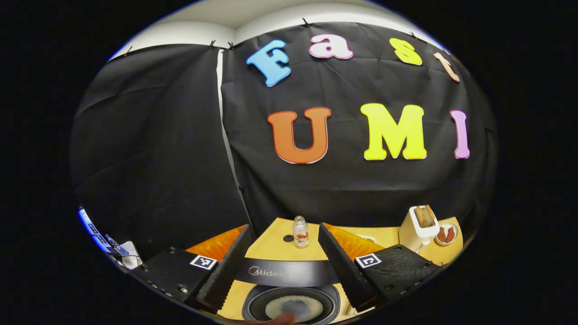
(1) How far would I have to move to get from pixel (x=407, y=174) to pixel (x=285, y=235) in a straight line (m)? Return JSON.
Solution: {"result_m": 0.643}
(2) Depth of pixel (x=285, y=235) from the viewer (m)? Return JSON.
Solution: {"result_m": 0.580}
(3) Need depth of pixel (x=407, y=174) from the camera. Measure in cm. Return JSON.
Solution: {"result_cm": 48.5}
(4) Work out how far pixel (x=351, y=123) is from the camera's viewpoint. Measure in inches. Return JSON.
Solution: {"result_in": 22.4}
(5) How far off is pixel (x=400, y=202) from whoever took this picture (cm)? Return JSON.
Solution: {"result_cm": 51.2}
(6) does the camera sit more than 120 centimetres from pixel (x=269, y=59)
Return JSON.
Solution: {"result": false}
